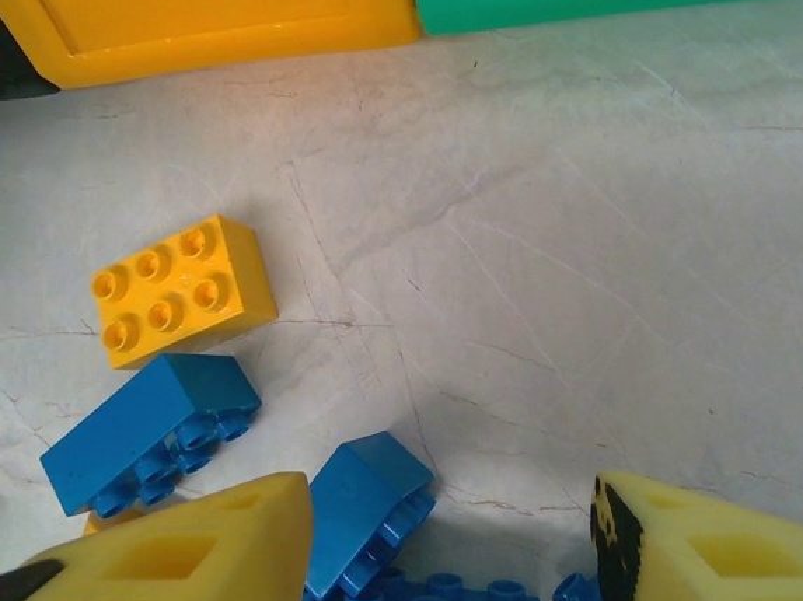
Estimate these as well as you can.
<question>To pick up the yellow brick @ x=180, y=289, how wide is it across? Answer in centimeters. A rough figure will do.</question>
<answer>3 cm.</answer>
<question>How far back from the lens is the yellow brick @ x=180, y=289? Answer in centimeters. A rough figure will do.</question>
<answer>16 cm.</answer>
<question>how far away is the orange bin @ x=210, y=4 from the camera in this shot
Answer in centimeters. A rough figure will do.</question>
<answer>15 cm.</answer>
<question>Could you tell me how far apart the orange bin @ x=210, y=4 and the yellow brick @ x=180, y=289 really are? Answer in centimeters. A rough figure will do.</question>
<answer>8 cm.</answer>
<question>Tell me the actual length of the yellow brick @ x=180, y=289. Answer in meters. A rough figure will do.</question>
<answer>0.05 m.</answer>
